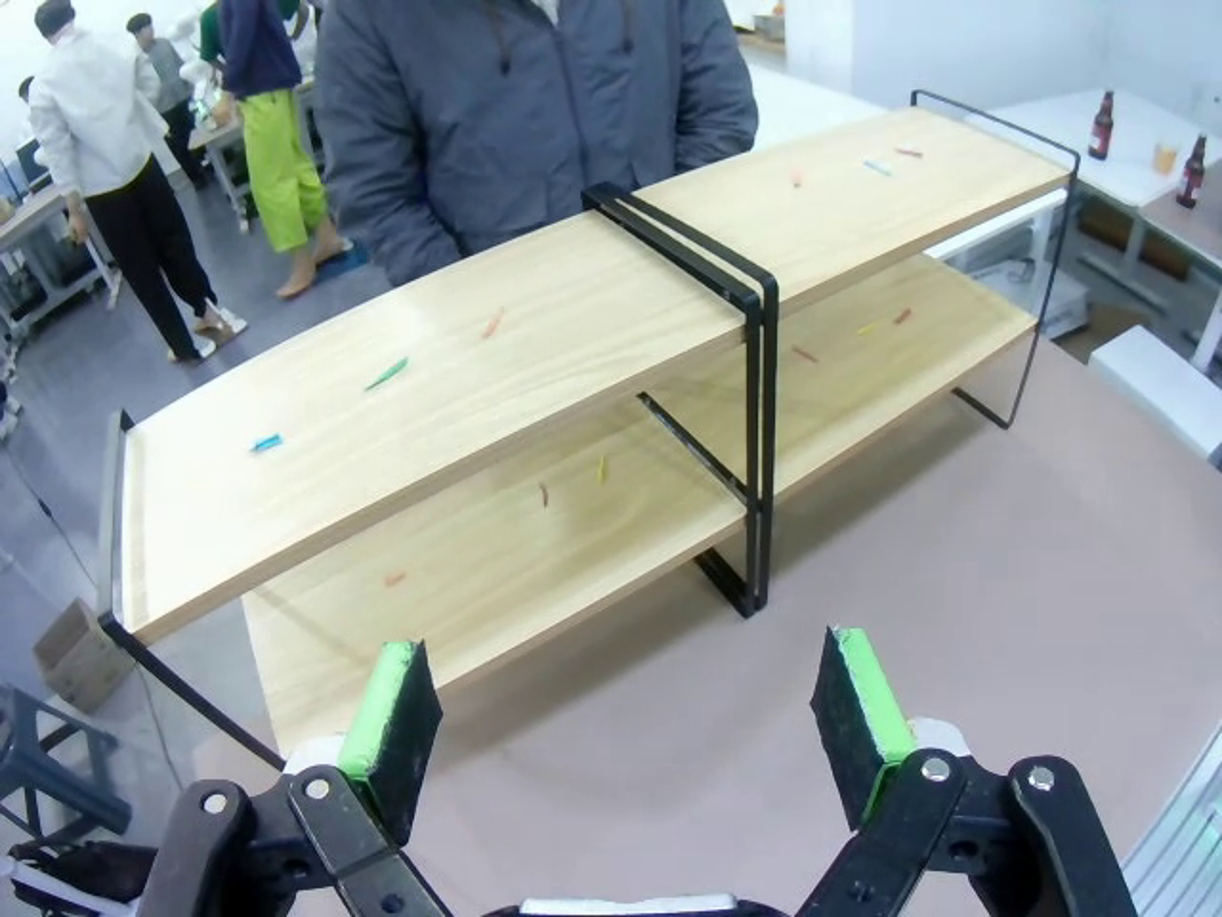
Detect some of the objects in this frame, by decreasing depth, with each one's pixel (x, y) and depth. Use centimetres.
brown glass bottle: [1102, 132], 137.9 cm
paper cup: [1165, 157], 137.2 cm
cardboard box: [75, 658], 134.5 cm
wooden shelf: [854, 363], 62.5 cm
wooden shelf: [493, 566], 53.2 cm
wooden shelf: [377, 409], 39.1 cm

